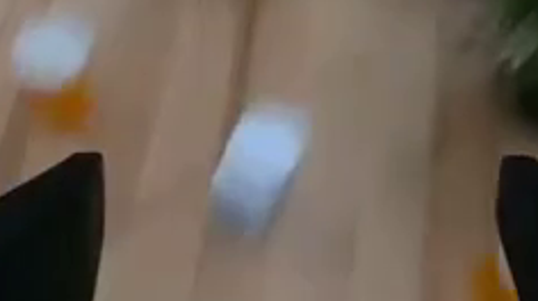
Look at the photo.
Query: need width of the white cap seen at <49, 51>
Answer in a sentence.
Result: To grasp the white cap seen at <49, 51>, the gripper must open about 0.045 m.
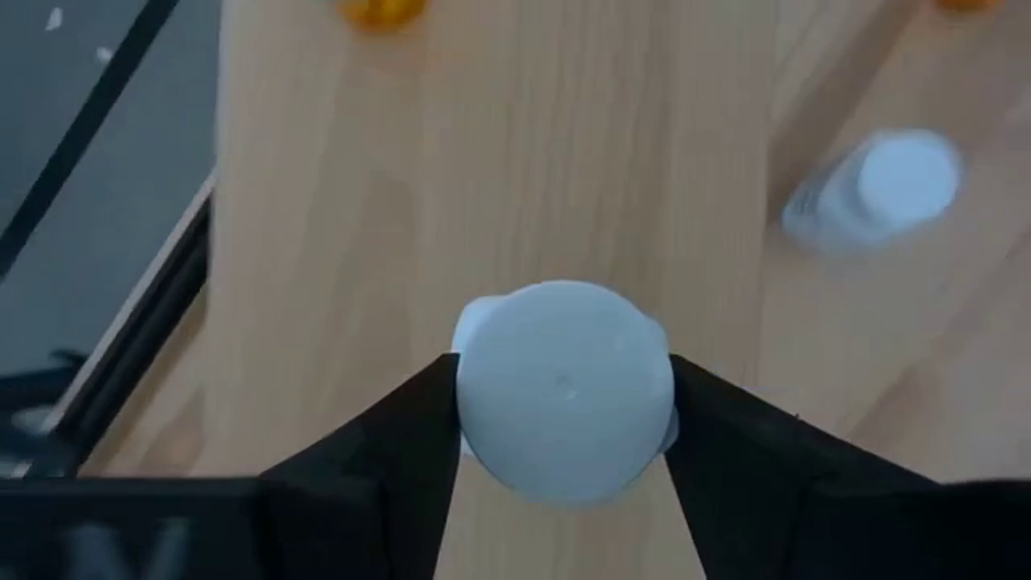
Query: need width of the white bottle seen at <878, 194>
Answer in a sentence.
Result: To grasp the white bottle seen at <878, 194>, the gripper must open about 0.044 m.
